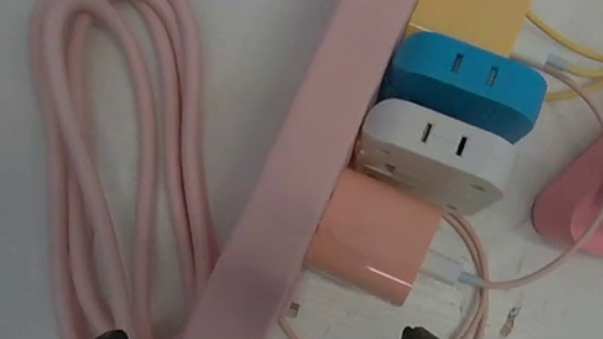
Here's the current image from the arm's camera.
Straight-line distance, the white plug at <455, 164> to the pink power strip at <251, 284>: 8.2 cm.
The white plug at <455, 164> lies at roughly 19.3 cm from the camera.
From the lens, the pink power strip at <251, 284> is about 20.1 cm away.
